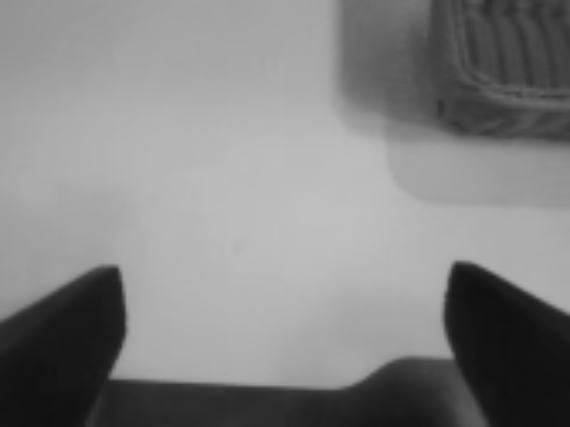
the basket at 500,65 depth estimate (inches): 16.1
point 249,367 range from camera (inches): 12.9
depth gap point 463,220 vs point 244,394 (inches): 2.2
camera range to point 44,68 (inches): 16.2
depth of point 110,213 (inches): 14.4
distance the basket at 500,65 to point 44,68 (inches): 16.0
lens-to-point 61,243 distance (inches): 14.0
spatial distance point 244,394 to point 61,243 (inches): 7.1
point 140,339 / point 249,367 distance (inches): 3.2
